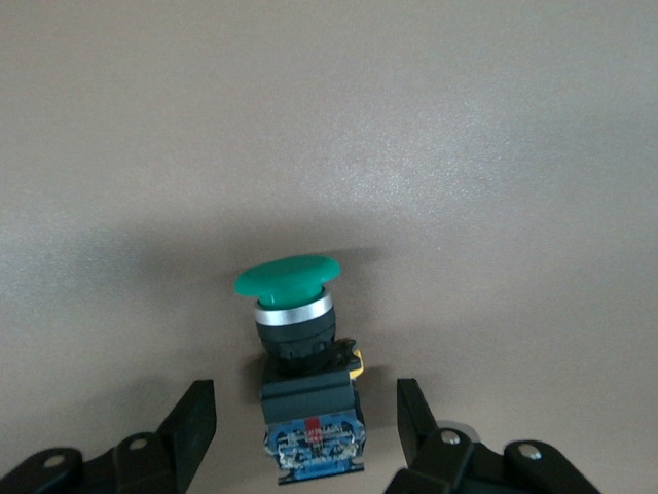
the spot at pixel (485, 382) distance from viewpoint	16.9 cm
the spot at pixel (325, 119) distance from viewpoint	15.8 cm
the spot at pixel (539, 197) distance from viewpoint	16.3 cm
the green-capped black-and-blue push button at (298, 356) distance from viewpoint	14.3 cm
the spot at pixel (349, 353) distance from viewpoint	15.2 cm
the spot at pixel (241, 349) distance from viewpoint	16.6 cm
